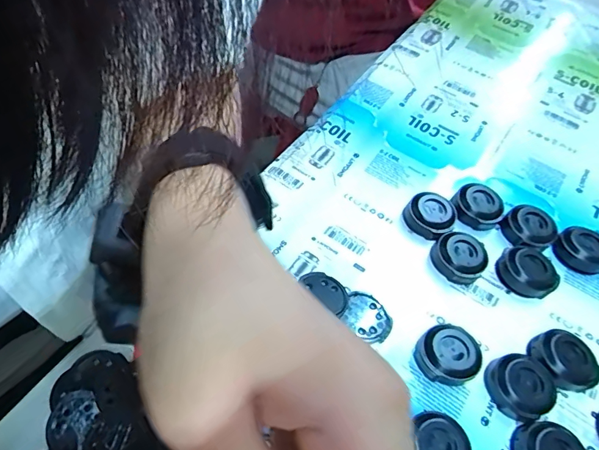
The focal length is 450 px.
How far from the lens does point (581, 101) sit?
41.8 centimetres

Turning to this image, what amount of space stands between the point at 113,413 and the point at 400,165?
0.246 meters

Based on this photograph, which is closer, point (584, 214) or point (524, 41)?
point (584, 214)

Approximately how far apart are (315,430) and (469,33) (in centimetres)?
45.1

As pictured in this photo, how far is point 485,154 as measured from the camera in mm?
359

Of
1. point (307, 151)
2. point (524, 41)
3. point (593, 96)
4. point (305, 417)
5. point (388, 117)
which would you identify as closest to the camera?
point (305, 417)

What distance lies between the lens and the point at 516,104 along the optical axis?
40.3cm

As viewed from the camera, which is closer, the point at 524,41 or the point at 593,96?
the point at 593,96

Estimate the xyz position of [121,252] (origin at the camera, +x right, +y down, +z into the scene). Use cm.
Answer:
(-7.6, 1.2, 17.9)

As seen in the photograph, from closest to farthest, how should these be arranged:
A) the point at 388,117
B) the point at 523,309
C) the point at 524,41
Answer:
1. the point at 523,309
2. the point at 388,117
3. the point at 524,41

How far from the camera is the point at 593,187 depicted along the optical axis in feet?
1.173

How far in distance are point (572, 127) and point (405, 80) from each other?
0.436ft

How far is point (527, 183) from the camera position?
34.8cm

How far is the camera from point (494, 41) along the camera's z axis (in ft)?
1.498

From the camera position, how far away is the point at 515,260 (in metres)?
0.291

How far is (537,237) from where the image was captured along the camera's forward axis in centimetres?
30.7

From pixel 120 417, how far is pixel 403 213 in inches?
8.23

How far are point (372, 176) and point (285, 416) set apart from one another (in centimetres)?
24.3

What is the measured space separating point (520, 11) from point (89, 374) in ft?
1.701

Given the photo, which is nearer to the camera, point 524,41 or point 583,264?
point 583,264

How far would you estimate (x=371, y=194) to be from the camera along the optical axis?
0.316 meters

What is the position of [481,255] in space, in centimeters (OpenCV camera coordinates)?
(10.4, 1.8, 28.3)

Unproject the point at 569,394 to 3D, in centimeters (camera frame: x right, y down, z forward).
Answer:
(13.5, 8.7, 25.5)
